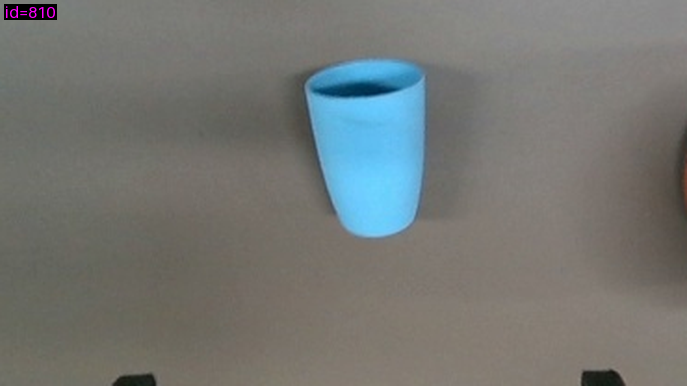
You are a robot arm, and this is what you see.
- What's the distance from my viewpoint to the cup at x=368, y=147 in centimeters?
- 45.1 cm
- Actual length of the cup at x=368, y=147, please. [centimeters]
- 12.0 cm
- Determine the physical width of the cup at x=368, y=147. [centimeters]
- 7.0 cm
